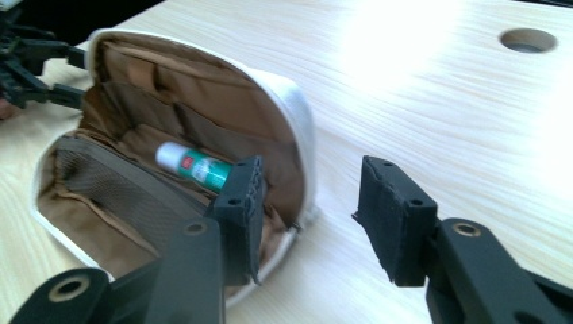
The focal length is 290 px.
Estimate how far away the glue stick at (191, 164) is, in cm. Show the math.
Real size ≈ 2.3 cm
Endpoints: (186, 177), (197, 151)
Size in pixels = sqrt((197 - 186)^2 + (177 - 151)^2) = 28 px
Distance from the camera = focal length * real size / size in pixels = 290 * 2.3 / 28 = 23.8 cm
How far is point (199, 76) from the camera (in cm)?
18.7
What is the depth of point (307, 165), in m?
0.166
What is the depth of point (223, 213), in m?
0.074
